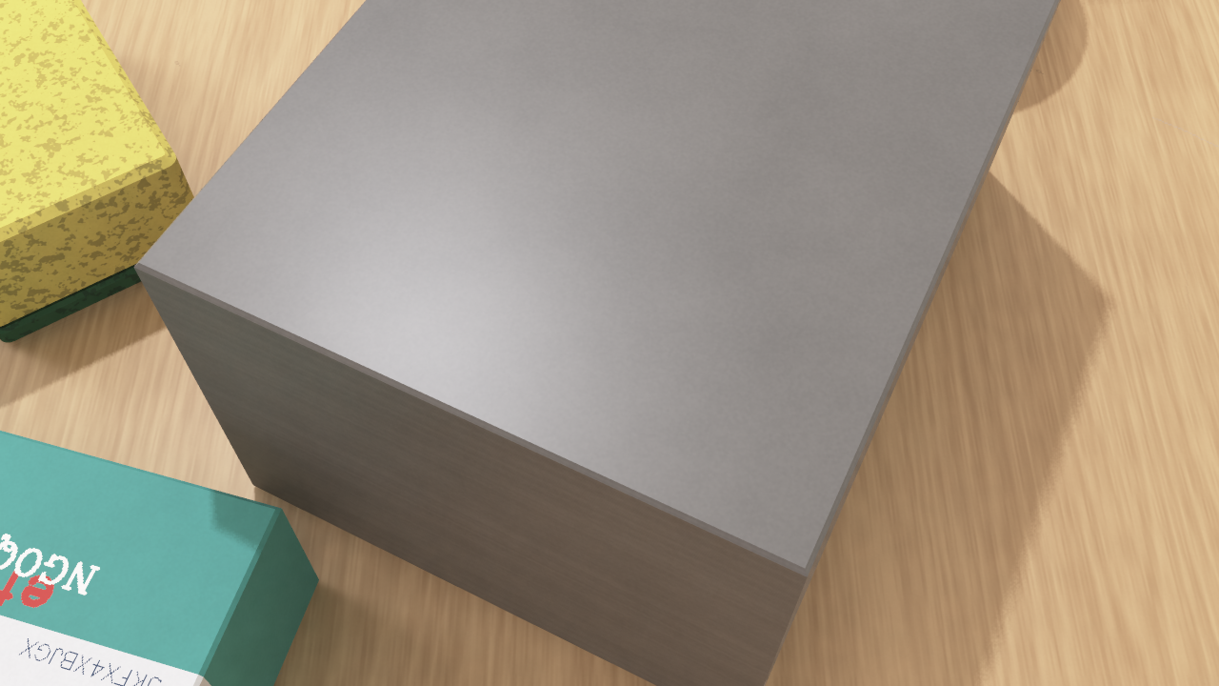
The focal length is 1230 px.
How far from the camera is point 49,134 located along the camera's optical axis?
292 mm

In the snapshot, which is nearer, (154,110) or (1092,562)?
(1092,562)

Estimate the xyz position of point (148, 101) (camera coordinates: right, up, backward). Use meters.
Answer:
(-0.130, 0.068, -0.346)

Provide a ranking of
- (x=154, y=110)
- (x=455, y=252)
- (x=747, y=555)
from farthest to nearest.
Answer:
(x=154, y=110) → (x=455, y=252) → (x=747, y=555)

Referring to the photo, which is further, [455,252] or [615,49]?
[615,49]

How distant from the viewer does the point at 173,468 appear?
0.939ft

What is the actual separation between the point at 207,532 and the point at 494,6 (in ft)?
0.383

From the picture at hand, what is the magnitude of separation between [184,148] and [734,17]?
0.171 meters

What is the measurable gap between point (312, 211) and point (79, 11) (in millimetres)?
143

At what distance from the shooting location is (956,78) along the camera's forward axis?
234mm

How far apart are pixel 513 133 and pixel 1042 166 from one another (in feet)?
0.581

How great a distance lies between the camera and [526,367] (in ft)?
0.653

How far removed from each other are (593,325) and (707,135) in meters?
0.046

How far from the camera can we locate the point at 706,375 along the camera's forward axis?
0.199m

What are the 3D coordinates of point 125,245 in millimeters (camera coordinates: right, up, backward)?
(-119, 24, -300)

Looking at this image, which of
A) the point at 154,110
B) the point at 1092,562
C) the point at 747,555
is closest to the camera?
the point at 747,555

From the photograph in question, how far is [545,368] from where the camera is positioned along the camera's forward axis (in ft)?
0.653

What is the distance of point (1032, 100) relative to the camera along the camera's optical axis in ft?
1.149

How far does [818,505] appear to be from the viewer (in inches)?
7.35

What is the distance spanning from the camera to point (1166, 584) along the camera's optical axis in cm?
27.4

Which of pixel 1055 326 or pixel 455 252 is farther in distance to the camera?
pixel 1055 326

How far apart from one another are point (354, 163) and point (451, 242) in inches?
1.01

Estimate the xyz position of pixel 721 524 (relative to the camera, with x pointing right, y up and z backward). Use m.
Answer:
(0.017, -0.027, -0.185)
